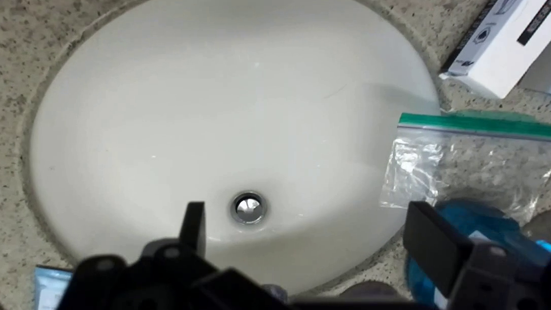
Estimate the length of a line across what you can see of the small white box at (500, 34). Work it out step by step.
Real size: about 5.9 cm
Edge pixels: (477, 18), (535, 60)
Apparent size = sqrt((535 - 477)^2 + (60 - 18)^2) = 72 px
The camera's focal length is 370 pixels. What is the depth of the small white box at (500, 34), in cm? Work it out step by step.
Distance from the camera = focal length * real size / apparent size = 370 * 5.9 / 72 = 30.3 cm
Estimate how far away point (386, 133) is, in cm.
37.6
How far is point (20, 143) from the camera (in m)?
0.351
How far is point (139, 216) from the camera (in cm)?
41.9
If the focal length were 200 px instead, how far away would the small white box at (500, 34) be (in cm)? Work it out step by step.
Distance from the camera = focal length * real size / apparent size = 200 * 5.9 / 72 = 16.4 cm
